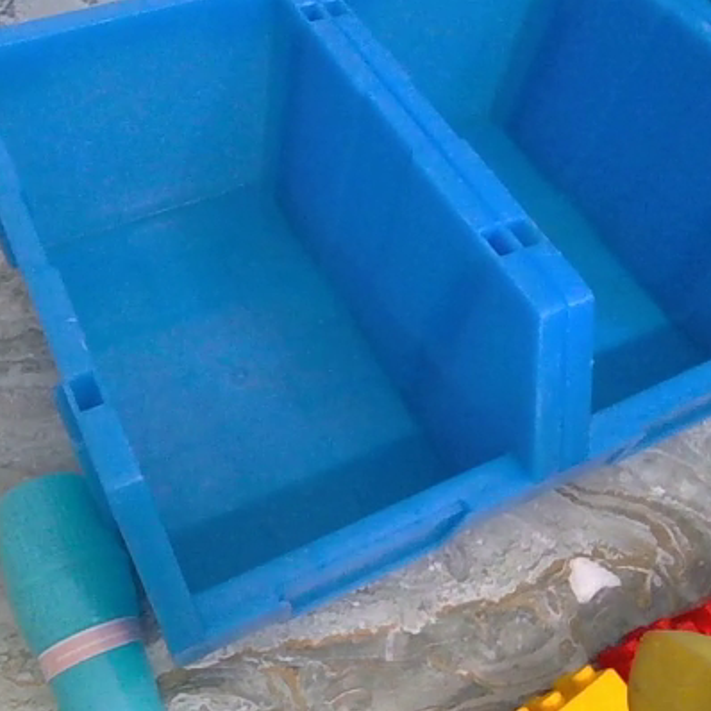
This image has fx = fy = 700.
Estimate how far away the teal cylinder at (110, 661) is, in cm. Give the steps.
Physical size ≈ 3.4 cm
Opposite edges: (48, 681), (145, 651)
Size in pixels = √((145 − 48)² + (681 − 651)²) = 102 px
Distance = focal length × physical size / size in pixels = 700 × 3.4 / 102 = 23.3 cm
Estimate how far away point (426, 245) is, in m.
0.263
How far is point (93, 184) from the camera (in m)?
0.338
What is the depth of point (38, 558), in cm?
24.4
